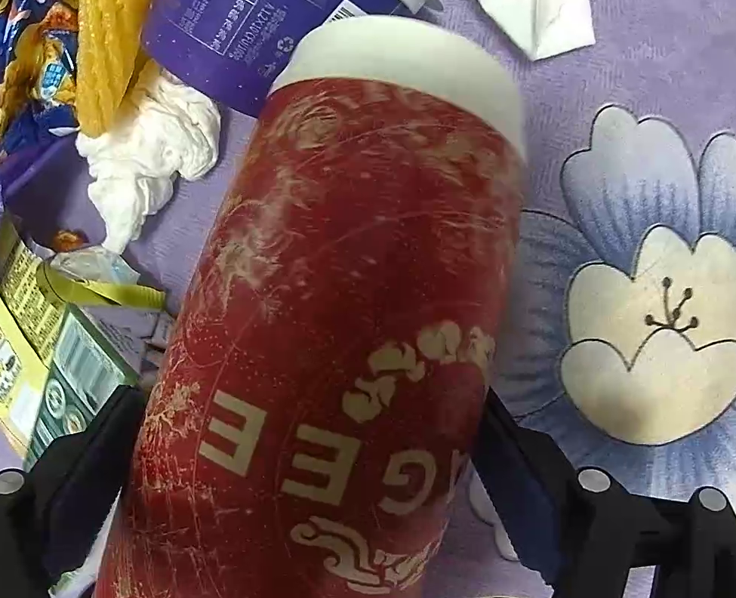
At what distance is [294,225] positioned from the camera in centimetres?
7.4

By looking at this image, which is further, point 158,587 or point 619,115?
point 619,115

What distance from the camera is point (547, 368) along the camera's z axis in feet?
0.403

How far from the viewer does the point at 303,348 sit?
0.071 meters

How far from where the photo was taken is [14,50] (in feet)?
0.371

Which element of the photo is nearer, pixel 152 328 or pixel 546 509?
pixel 546 509

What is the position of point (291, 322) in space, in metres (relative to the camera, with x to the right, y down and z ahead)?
(-0.012, 0.004, 0.071)

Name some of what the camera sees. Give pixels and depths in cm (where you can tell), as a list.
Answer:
- purple flowered tablecloth (716,59)
- blue snack bag (29,42): 11.8 cm
- scuffed red paper coffee cup (324,331): 7.1 cm
- yellow foam net (118,7)

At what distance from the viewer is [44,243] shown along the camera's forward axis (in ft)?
0.609

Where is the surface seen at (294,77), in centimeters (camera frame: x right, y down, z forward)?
(-1.4, -4.5, 8.6)

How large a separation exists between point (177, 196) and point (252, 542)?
143 millimetres

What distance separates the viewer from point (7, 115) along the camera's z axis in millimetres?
125

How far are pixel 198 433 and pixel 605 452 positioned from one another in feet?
0.353

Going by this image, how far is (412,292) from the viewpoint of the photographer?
7.4 cm

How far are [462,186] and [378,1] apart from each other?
61mm

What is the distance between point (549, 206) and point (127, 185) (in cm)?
14.3

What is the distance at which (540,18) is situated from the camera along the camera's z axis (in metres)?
0.114
